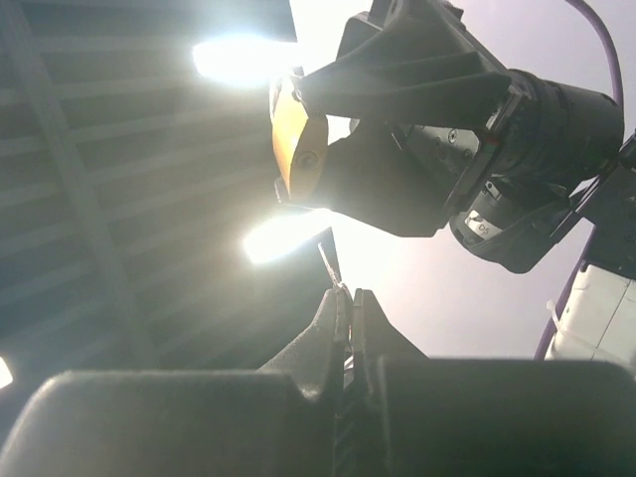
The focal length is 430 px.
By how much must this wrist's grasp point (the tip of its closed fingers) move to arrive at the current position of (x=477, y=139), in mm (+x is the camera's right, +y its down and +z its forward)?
(62, -62, 31)

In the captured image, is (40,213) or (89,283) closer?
(40,213)

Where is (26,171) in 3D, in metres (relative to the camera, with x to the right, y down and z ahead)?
(-1.108, -0.256, 1.747)

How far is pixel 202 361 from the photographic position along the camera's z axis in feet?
7.85

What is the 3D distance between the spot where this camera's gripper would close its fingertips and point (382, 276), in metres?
0.74

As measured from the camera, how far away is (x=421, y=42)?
18.4cm

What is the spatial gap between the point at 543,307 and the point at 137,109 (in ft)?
6.42

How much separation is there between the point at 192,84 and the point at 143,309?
1145 millimetres

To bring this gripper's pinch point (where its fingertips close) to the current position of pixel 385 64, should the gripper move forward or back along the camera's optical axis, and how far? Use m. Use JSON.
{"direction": "forward", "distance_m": 0.021}

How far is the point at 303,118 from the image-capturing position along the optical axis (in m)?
0.15

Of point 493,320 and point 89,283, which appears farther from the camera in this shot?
point 89,283

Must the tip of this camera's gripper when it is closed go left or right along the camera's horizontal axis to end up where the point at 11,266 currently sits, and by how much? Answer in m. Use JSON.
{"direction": "left", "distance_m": 1.153}

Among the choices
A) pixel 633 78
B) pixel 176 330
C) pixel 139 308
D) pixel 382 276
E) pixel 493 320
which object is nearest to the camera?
pixel 633 78

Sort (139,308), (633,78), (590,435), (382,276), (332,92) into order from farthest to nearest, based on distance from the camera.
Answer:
(139,308) > (382,276) > (633,78) > (332,92) > (590,435)

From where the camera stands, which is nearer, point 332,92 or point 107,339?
point 332,92

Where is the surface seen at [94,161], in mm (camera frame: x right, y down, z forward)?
(-945, -328, 1928)

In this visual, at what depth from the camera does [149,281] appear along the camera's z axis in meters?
2.15

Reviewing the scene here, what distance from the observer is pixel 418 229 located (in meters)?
0.21

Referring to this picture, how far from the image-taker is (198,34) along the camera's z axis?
7.441 feet

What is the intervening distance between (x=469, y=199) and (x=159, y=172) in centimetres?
213.9

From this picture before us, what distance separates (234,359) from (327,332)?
8.545 ft

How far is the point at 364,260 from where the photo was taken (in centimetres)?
89.5

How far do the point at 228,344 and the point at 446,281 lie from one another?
199.3 centimetres

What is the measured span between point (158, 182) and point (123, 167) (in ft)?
0.57

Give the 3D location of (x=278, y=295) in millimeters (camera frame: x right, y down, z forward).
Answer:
(-247, 372, 2835)

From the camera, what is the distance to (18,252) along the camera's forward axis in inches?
68.27

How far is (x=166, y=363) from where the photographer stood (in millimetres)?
2237
